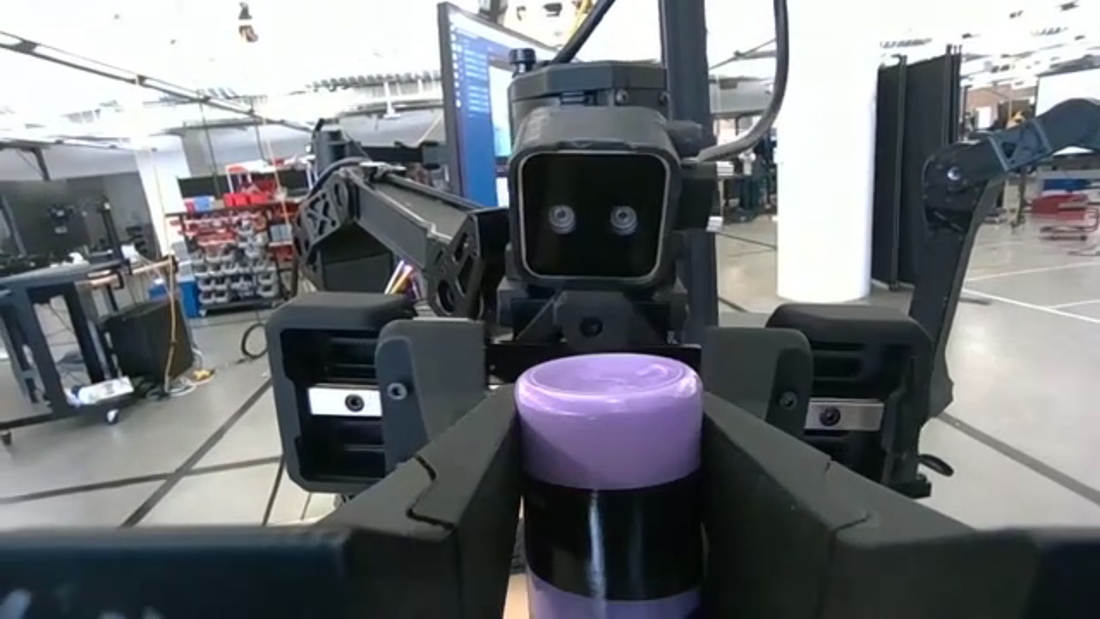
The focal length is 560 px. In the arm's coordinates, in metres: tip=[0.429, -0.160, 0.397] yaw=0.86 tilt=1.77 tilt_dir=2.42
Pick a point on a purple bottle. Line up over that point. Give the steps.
Purple bottle: at (609, 406)
Going straight down, the gripper lands at: (606, 411)
Offset right in the picture ≈ -0.001 m
Offset up in the picture ≈ -0.021 m
Picture right, in the arm's axes = (cos(yaw), sin(yaw)) = (cos(0.86), sin(0.86)) = (0.652, 0.758)
Picture up, in the arm's axes = (-sin(yaw), cos(yaw)) = (-0.758, 0.652)
Move = offset right × picture right + offset up × picture up = -0.001 × (0.652, 0.758) + (-0.021) × (-0.758, 0.652) = (0.015, -0.014) m
Goal = tip + move = (0.429, -0.160) + (0.015, -0.014) = (0.444, -0.174) m
Length of the move = √(0.015² + (-0.014)²) = 0.021 m
Lined up to begin with (within 0.02 m)? 0.021 ≥ 0.02, so no
